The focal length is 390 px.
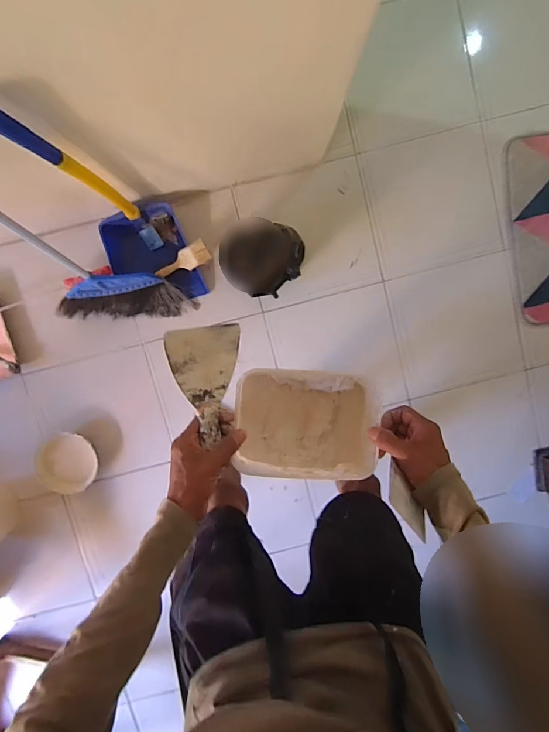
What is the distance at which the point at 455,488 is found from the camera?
438 mm

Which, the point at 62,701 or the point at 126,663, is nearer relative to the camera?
the point at 62,701

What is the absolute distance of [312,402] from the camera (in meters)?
0.569

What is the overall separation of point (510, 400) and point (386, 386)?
0.412 metres

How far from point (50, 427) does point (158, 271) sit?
64.1cm

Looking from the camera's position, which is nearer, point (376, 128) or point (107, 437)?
point (376, 128)

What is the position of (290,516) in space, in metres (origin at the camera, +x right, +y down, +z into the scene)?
(0.054, 0.503, 1.301)

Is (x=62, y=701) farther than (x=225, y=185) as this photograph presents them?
No

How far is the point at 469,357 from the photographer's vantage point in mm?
1282

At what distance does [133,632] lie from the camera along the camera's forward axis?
1.259 ft

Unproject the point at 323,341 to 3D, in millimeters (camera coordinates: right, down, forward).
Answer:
(163, -82, 1284)

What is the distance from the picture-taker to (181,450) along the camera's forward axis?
1.490 feet

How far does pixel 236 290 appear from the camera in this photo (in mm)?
1228

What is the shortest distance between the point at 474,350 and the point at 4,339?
149.8 cm

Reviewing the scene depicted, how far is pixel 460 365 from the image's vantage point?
1287 mm

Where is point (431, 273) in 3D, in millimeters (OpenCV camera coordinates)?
(504, -298, 1246)

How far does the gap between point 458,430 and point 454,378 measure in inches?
6.99

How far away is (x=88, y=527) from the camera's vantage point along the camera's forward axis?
1.359 metres

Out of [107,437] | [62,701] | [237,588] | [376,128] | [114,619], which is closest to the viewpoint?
[62,701]

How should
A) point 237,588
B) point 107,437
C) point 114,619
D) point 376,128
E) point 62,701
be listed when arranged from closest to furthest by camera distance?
point 62,701 → point 114,619 → point 237,588 → point 376,128 → point 107,437

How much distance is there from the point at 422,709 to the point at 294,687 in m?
0.144

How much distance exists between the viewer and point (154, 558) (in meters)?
0.408

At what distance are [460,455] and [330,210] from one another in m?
0.915
